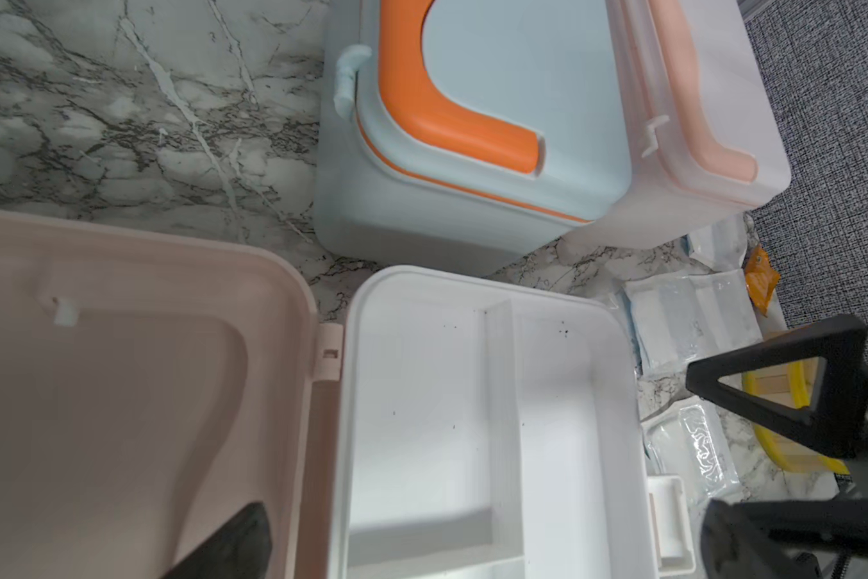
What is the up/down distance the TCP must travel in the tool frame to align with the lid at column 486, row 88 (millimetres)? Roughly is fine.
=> Looks like 72 mm up.
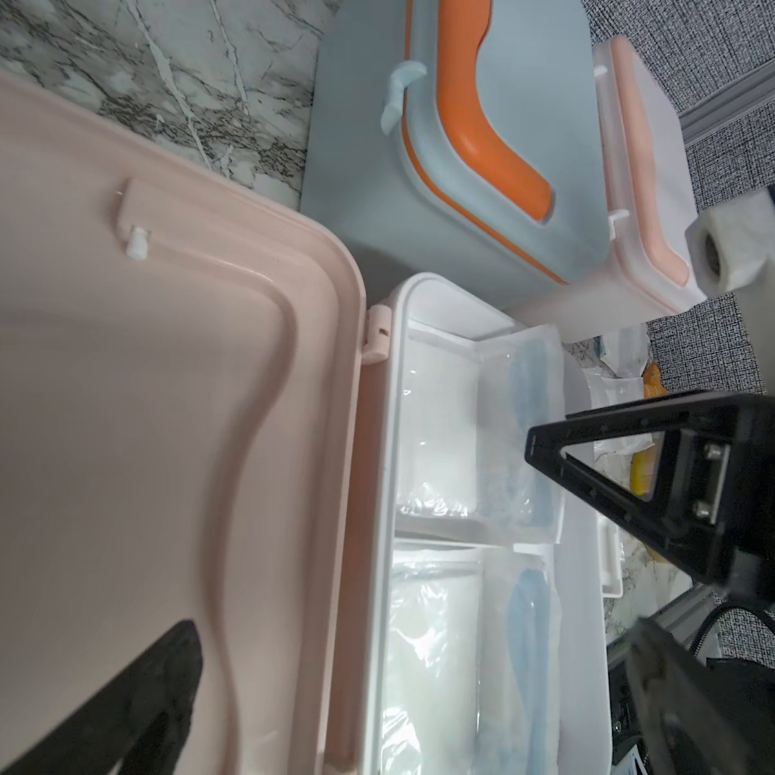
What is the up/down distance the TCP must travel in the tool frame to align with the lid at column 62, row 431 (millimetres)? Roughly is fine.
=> Looks like 22 mm up.
